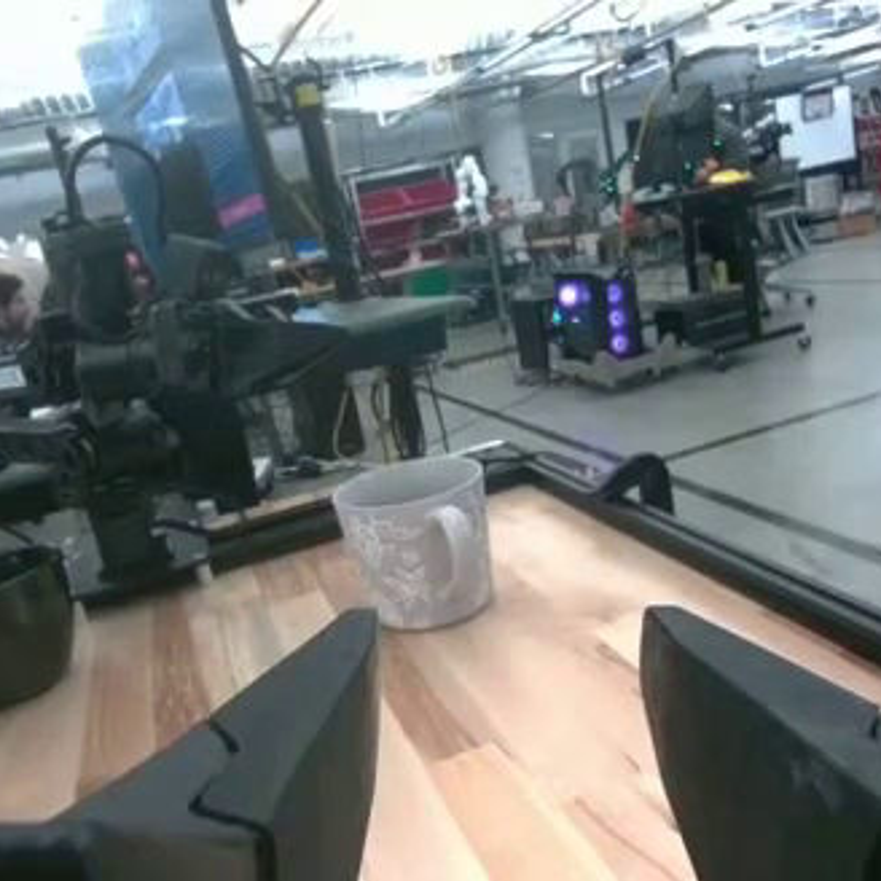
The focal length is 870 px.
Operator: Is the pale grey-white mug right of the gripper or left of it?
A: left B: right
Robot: A
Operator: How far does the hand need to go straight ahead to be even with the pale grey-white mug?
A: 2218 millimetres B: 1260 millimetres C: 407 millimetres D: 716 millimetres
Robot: C
